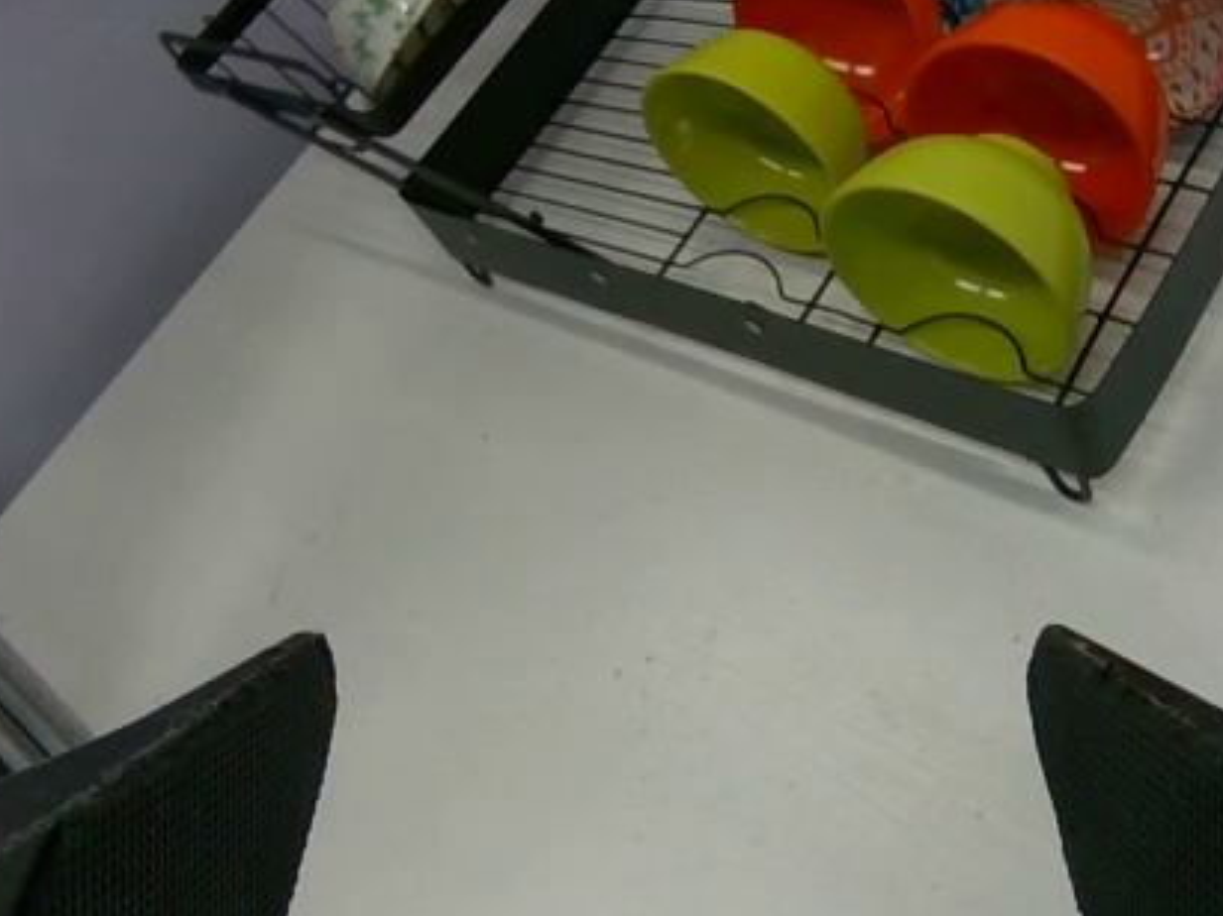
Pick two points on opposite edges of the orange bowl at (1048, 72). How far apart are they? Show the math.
True size ≈ 9.3 cm
Edge pixels: (947, 39), (1162, 160)
Size in pixels = √((1162 − 947)² + (160 − 39)²) = 247 px
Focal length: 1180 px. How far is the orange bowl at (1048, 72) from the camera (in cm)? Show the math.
Distance = focal length × true size ÷ size in pixels = 1180 × 9.3 ÷ 247 = 44.4 cm
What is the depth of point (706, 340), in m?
0.55
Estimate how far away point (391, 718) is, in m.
0.54
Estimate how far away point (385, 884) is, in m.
0.50
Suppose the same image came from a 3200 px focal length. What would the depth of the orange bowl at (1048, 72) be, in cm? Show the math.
Distance = focal length × true size ÷ size in pixels = 3200 × 9.3 ÷ 247 = 120.5 cm
